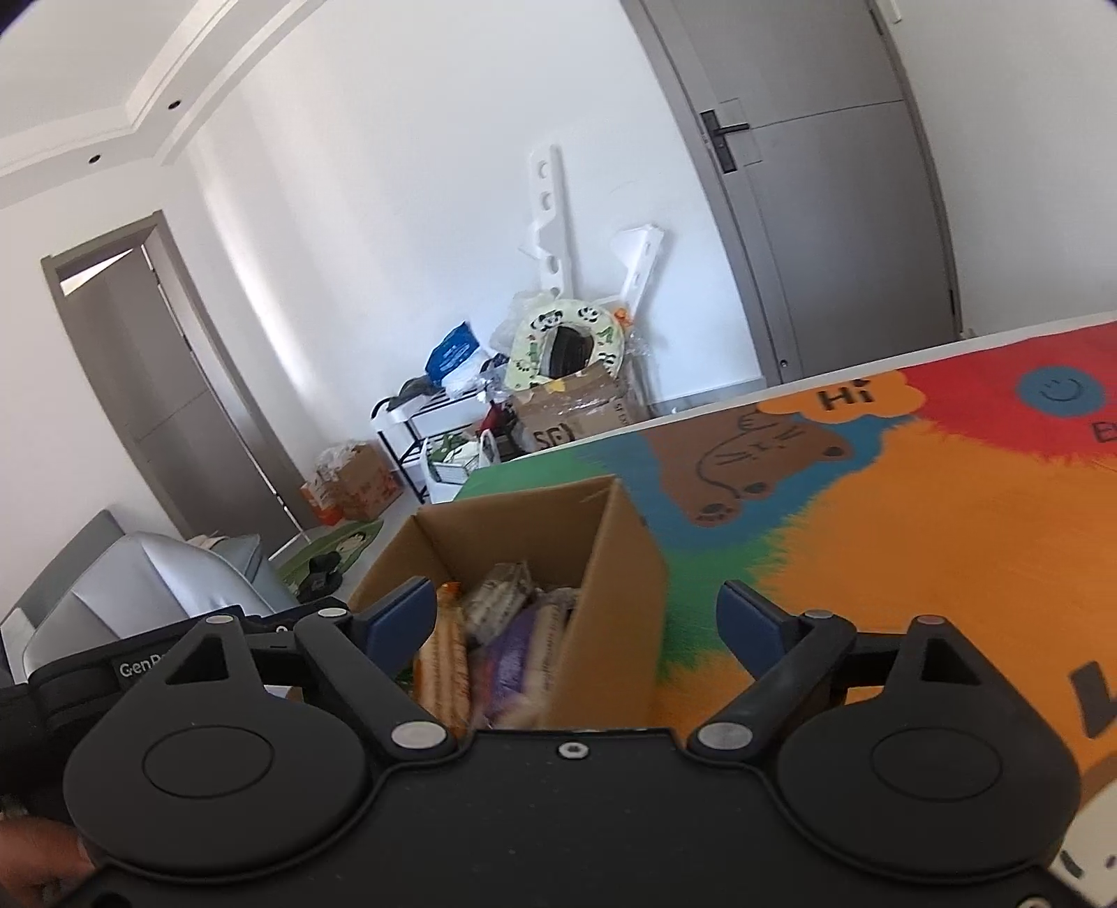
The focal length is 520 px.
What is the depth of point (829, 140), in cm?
136.7
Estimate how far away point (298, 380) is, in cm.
243.6
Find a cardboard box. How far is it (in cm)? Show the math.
Pixel: (583, 405)
Opposite edges: (525, 427), (634, 385)
Span in pixels = √((634 - 525)² + (427 - 385)²) = 117 px
Real span ≈ 41.8 cm
Depth = focal length · real span / span in pixels = 520 · 41.8 / 117 = 185.8 cm
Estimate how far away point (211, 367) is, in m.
2.22
